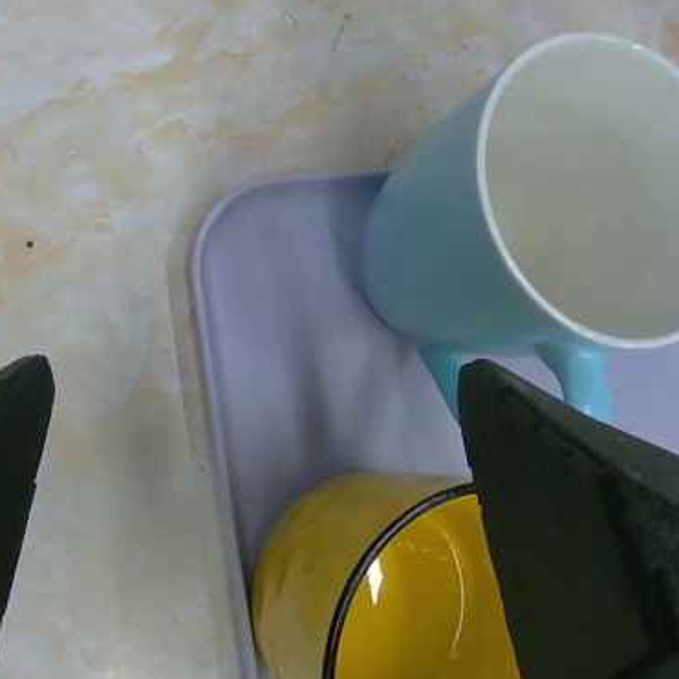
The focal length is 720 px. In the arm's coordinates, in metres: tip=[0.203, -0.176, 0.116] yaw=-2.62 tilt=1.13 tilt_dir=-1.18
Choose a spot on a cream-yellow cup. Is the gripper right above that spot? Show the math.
Cream-yellow cup: pixel (377, 604)
Where the gripper would land: (184, 412)
Error right in the picture ≈ 0.065 m
Error up in the picture ≈ -0.063 m
Picture right, in the arm's axes = (cos(yaw), sin(yaw)) = (cos(-2.62), sin(-2.62)) = (-0.867, -0.498)
Picture up, in the arm's axes = (-sin(yaw), cos(yaw)) = (0.498, -0.867)
Move = error right × picture right + error up × picture up = 0.065 × (-0.867, -0.498) + (-0.063) × (0.498, -0.867) = (-0.088, 0.022) m
Target = tip + move = (0.203, -0.176) + (-0.088, 0.022) = (0.115, -0.154) m
Distance to move = √((-0.088)² + 0.022²) = 0.091 m
Lined up (within 0.02 m)? 0.091 ≥ 0.02, so no
